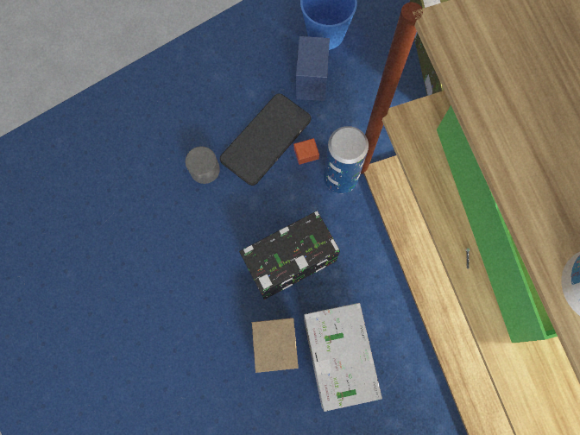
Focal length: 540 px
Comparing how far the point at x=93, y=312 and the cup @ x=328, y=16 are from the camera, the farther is the cup @ x=328, y=16.
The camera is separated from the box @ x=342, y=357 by 687mm.
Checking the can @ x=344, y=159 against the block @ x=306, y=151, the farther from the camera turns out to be the block.
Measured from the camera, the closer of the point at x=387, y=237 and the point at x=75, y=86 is the point at x=387, y=237.
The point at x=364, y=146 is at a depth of 696mm.
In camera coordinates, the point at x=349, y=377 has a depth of 680mm.
